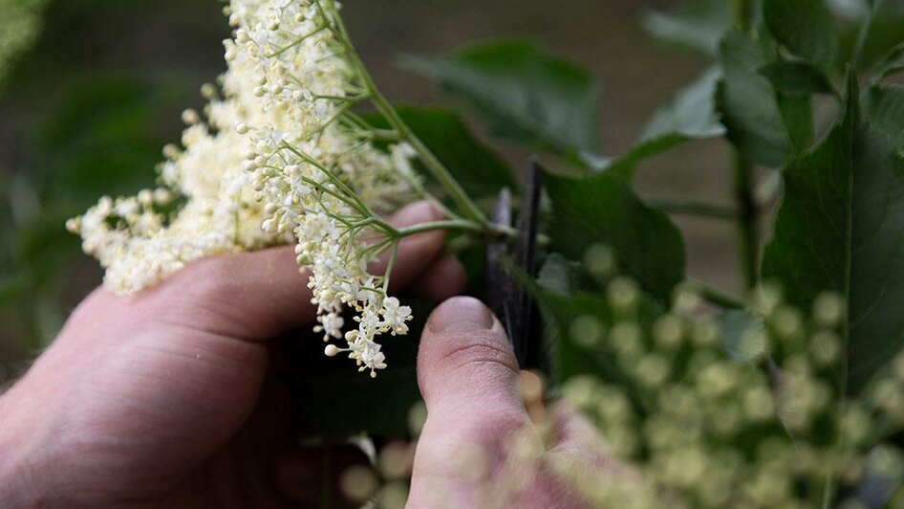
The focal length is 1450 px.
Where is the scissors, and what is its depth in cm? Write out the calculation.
Pixel: (523, 261)
Endpoints: (519, 365), (532, 162)
Span in the image = sqrt((532 - 519)**2 + (365 - 162)**2) = 203 px
Real span ~ 4.5 cm
Depth = focal length * real span / span in the image = 1450 * 4.5 / 203 = 32.1 cm
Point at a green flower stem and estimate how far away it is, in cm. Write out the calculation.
Pixel: (456, 228)
Endpoints: (395, 229), (514, 230)
Span in the image = sqrt((514 - 395)**2 + (230 - 229)**2) = 119 px
Real span ~ 2.8 cm
Depth = focal length * real span / span in the image = 1450 * 2.8 / 119 = 34.1 cm
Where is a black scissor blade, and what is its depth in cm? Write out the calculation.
Pixel: (497, 256)
Endpoints: (503, 189), (506, 329)
Span in the image = sqrt((506 - 503)**2 + (329 - 189)**2) = 140 px
Real span ~ 3.3 cm
Depth = focal length * real span / span in the image = 1450 * 3.3 / 140 = 34.2 cm
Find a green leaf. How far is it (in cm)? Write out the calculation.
Pixel: (521, 94)
Endpoints: (406, 57), (597, 124)
Span in the image = sqrt((597 - 406)**2 + (124 - 57)**2) = 202 px
Real span ~ 5.9 cm
Depth = focal length * real span / span in the image = 1450 * 5.9 / 202 = 42.4 cm
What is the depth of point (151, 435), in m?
0.344
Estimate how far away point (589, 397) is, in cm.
28.2
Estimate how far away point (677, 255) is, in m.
0.334
